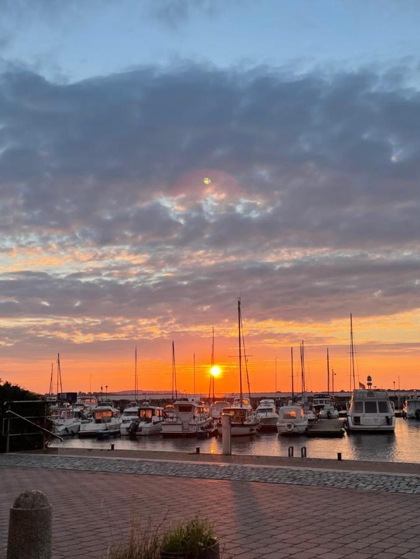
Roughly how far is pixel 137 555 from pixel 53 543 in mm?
3334

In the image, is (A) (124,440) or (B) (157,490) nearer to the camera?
(B) (157,490)

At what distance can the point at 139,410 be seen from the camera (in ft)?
217

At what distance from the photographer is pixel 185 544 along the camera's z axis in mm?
5402

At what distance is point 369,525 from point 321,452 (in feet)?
107

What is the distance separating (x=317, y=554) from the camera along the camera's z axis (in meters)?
7.33

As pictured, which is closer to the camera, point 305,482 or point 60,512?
point 60,512

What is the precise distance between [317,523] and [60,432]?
57.0 metres

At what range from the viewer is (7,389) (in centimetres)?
2144

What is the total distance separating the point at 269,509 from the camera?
10266 millimetres

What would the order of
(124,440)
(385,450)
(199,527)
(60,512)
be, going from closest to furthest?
(199,527)
(60,512)
(385,450)
(124,440)

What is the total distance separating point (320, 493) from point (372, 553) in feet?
14.5

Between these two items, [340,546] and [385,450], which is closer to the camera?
[340,546]

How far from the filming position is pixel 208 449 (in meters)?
44.9

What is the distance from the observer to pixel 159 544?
18.4 feet

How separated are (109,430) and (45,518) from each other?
58.1 m

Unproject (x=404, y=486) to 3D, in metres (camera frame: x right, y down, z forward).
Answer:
(4.10, 4.36, 12.31)

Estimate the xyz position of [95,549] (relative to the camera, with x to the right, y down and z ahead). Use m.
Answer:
(-1.52, 3.59, 7.76)

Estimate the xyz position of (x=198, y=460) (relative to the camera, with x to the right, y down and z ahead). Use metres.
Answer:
(-0.36, 5.56, 17.92)

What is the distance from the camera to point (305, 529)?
8664 mm

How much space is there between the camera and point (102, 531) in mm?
8750

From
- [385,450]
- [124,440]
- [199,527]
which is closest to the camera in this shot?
[199,527]

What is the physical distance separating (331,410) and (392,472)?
66.2 m
